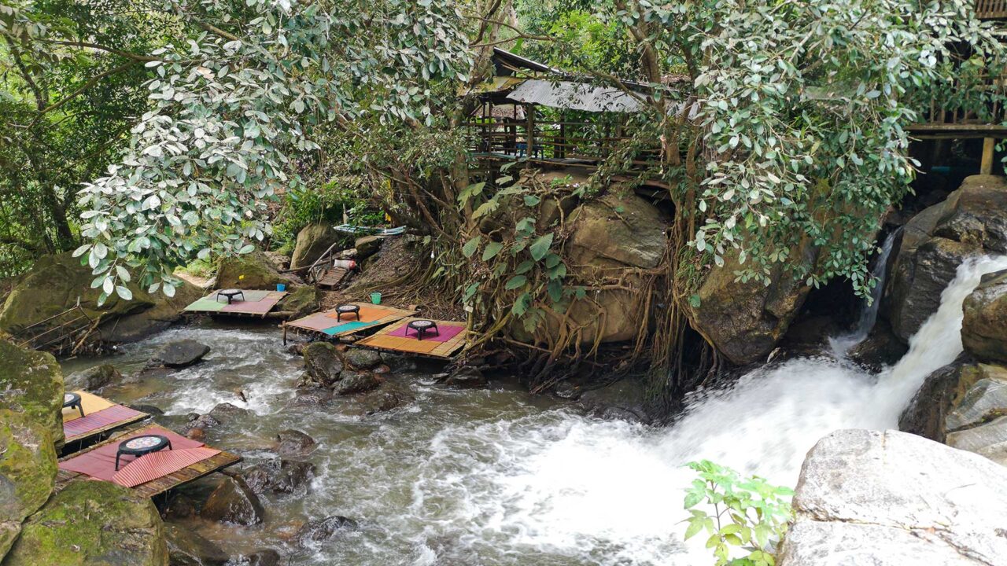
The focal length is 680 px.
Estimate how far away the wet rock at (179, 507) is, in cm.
741.4
